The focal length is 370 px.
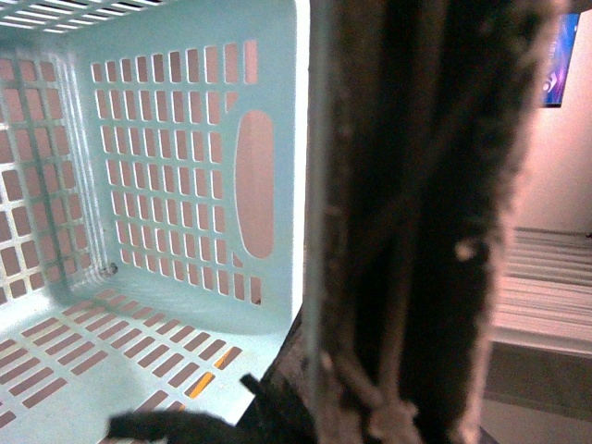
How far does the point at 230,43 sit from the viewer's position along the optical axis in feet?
0.772

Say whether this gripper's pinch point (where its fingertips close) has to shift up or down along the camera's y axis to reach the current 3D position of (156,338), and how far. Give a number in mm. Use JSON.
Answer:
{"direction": "down", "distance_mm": 66}

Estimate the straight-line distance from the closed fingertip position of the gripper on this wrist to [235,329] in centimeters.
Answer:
21.0

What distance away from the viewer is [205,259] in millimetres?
312

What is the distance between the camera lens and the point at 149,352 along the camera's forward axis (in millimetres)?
276

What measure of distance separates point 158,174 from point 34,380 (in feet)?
0.559

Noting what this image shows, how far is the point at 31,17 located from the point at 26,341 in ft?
0.764

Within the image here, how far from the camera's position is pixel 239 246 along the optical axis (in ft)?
0.951

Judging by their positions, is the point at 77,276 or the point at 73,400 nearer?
the point at 73,400

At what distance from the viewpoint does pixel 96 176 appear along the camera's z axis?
321 millimetres

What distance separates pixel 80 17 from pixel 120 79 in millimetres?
45

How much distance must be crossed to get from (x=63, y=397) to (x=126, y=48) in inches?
9.61

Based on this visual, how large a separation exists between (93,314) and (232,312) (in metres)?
0.118

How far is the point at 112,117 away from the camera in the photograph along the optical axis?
297 millimetres

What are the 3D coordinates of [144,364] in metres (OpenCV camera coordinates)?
(-0.109, 0.100, 0.265)

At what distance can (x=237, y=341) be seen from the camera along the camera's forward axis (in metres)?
0.285

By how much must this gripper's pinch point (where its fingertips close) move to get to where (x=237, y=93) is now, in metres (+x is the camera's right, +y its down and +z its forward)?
(-0.048, -0.109, 0.142)

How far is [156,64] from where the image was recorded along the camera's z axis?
26.9cm

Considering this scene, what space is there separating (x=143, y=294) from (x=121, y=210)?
0.078m

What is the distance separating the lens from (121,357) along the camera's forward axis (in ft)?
0.888

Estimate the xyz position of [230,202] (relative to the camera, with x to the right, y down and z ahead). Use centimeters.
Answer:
(-4.9, -1.9, 27.9)

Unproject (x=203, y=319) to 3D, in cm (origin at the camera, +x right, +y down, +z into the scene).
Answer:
(-7.6, 7.6, 30.4)
